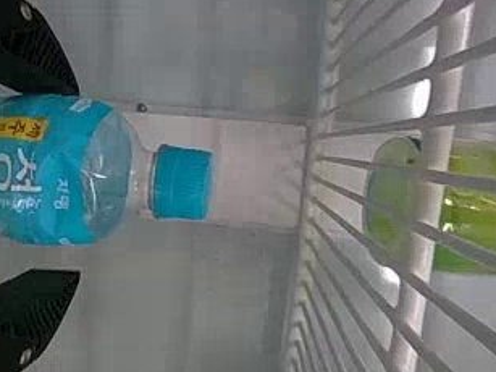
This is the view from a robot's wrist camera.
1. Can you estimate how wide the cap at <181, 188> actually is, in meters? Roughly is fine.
about 0.02 m
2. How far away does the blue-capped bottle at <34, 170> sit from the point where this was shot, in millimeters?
about 135 mm
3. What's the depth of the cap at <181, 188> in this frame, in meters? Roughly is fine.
about 0.14 m
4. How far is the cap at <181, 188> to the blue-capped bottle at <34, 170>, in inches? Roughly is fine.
about 2 in
